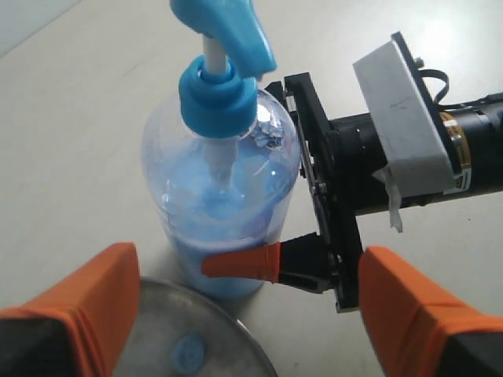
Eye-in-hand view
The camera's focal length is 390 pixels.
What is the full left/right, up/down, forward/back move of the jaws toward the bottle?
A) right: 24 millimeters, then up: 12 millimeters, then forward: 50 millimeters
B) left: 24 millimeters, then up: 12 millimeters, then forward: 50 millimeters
B
